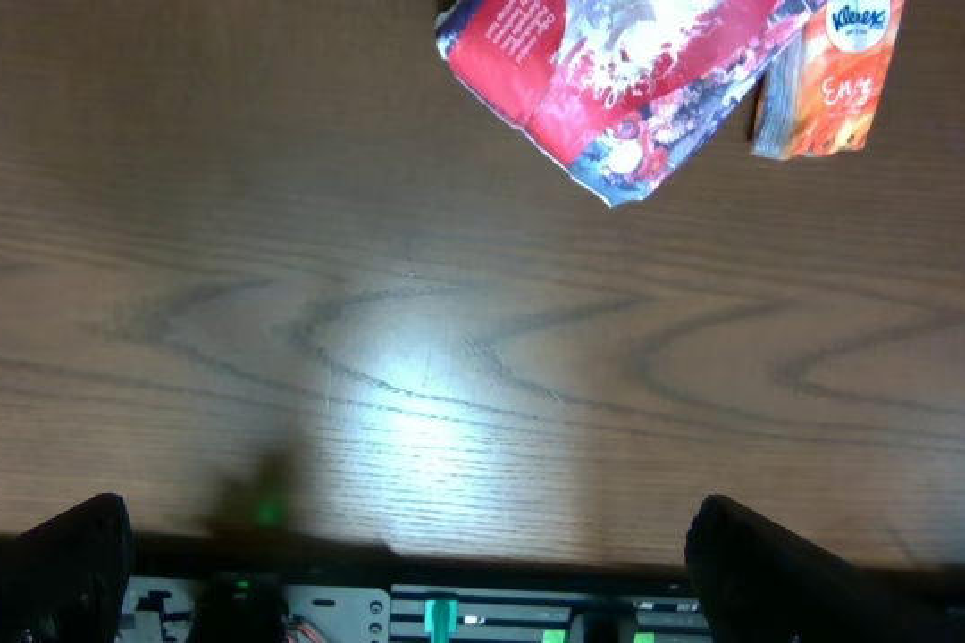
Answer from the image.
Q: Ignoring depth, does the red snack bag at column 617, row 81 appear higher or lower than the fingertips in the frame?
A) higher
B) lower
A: A
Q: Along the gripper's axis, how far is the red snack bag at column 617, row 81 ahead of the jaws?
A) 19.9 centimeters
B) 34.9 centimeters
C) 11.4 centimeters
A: A
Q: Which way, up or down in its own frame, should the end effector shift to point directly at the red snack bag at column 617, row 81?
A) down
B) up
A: B
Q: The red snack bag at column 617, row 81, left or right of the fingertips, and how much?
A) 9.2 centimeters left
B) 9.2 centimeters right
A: B
